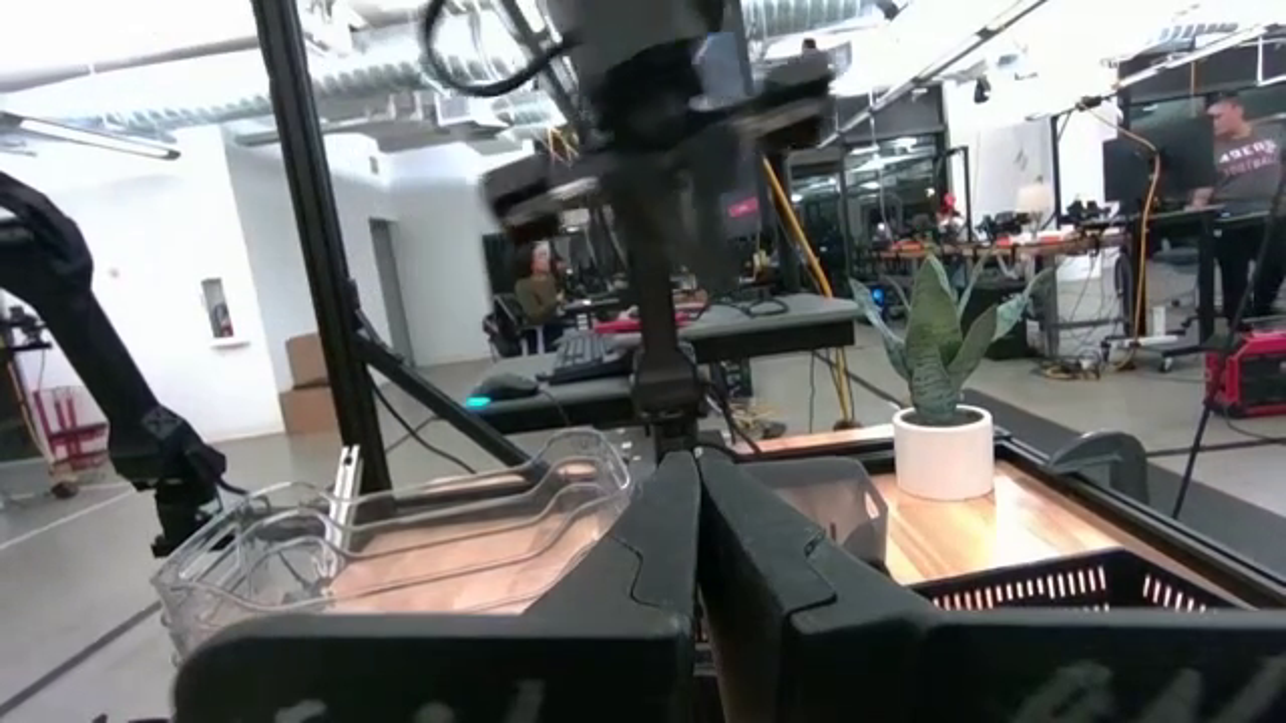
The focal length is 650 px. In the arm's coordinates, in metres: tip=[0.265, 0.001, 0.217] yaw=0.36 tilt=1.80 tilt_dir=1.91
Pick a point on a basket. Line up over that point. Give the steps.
Basket: pixel (1100, 581)
Spot straight below the gripper: below the image
Error right in the image ≈ 0.272 m
Error up in the image ≈ 0.296 m
Image right, in the arm's axes = (cos(yaw), sin(yaw)) = (cos(0.36), sin(0.36)) = (0.936, 0.352)
Image up, in the arm's axes = (-sin(yaw), cos(yaw)) = (-0.352, 0.936)
Move = error right * image right + error up * image up = 0.272 * (0.936, 0.352) + 0.296 * (-0.352, 0.936) = (0.150, 0.373) m
Target = tip + move = (0.265, 0.001) + (0.150, 0.373) = (0.415, 0.374) m
Distance to move = sqrt(0.150^2 + 0.373^2) = 0.402 m
Lined up to begin with (within 0.02 m)? 0.402 >= 0.02, so no
